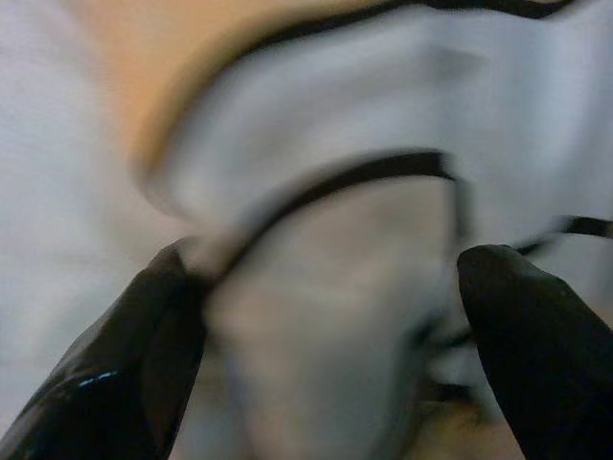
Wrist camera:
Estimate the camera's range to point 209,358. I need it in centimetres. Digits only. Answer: 9.0
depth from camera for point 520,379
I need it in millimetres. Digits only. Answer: 72
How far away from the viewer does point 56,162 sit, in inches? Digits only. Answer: 3.4
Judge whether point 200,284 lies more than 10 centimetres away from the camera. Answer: Nope
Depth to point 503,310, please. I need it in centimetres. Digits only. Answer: 7.8
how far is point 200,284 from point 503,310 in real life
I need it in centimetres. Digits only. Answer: 6.4
